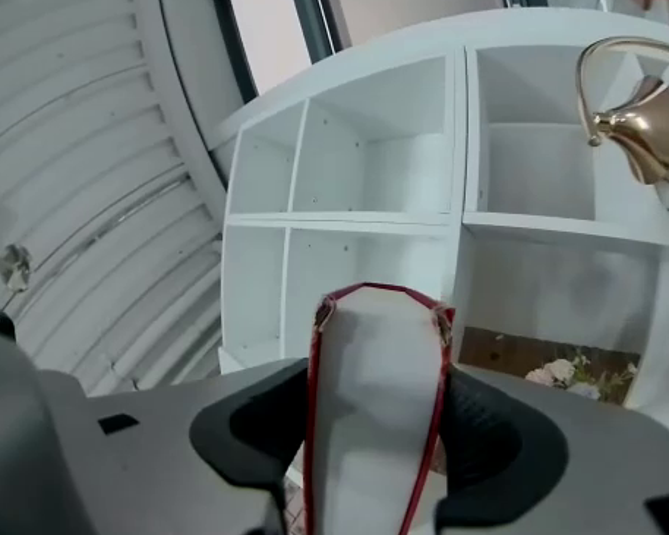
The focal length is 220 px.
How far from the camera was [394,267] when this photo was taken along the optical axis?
23.62 inches

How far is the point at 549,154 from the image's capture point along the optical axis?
37.8 centimetres

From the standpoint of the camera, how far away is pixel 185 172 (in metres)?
1.53

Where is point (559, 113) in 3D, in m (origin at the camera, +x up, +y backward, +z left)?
(0.340, -0.268, -0.488)

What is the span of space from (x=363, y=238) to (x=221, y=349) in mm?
622

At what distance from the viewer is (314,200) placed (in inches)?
20.86

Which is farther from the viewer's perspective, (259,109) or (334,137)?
(259,109)

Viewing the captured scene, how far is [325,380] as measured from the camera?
0.10 meters

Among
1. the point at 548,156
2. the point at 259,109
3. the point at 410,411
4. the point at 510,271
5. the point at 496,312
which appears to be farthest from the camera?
the point at 259,109

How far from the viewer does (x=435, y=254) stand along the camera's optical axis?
522 millimetres

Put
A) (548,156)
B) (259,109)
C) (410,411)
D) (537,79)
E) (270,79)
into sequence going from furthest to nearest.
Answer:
(270,79) → (259,109) → (548,156) → (537,79) → (410,411)

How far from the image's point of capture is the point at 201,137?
140.6 cm

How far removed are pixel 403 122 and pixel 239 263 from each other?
2.227ft

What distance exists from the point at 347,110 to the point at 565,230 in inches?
21.27

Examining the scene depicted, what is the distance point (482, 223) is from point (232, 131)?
1.43m

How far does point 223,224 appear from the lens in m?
1.69

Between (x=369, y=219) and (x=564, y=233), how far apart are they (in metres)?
0.29

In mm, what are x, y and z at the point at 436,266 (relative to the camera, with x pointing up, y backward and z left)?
(1, -523, -259)

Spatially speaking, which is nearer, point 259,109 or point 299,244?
point 299,244

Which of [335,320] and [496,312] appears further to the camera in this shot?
[496,312]

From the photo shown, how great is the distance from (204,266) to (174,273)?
0.24m

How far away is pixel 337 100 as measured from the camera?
455mm

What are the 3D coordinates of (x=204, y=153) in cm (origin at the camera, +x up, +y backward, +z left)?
(80.5, -142.6, 97.8)
